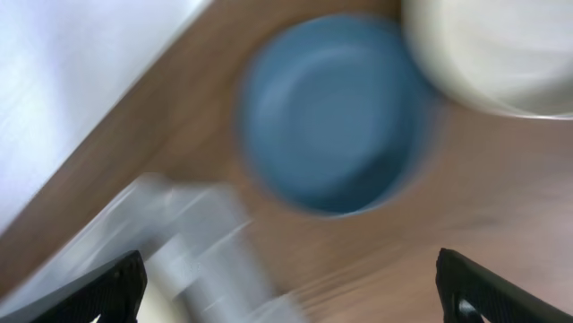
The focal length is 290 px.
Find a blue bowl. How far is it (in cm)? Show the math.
Location: (338, 97)
Endpoints: (286, 31), (383, 202)
Size in pixels = sqrt((383 - 286)^2 + (202 - 31)^2) = 197 px
Actual size: about 22.9 cm
Depth = focal length * actual size / size in pixels = 290 * 22.9 / 197 = 33.7 cm
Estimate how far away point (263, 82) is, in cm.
37.0
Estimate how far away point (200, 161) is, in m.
0.43
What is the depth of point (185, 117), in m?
0.43
